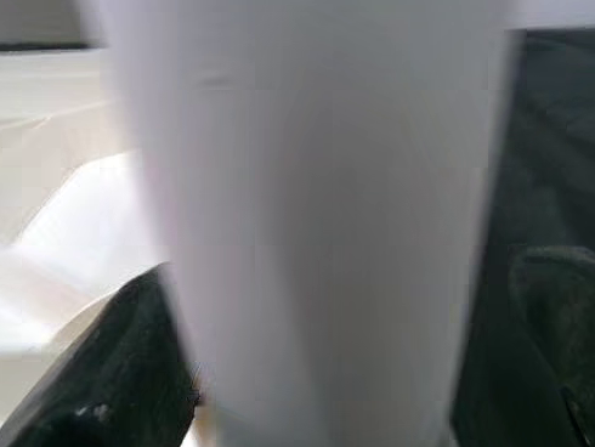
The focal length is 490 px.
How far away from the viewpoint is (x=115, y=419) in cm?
6.5

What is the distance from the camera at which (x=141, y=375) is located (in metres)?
0.066

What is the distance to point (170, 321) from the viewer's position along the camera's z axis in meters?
0.069

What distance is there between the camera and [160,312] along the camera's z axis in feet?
0.224

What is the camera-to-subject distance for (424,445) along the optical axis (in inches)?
2.60

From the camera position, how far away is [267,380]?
6.1 cm

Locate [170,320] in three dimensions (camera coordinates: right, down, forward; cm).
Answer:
(-1.7, 1.3, 6.9)

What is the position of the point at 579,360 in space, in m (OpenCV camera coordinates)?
(0.044, 0.021, 0.073)

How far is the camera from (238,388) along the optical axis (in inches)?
2.57

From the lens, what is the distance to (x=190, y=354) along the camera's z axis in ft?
0.231

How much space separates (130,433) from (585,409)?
0.065 meters

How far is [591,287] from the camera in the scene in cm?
6.9

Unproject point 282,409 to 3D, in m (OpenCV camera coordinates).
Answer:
(-0.002, 0.024, 0.063)
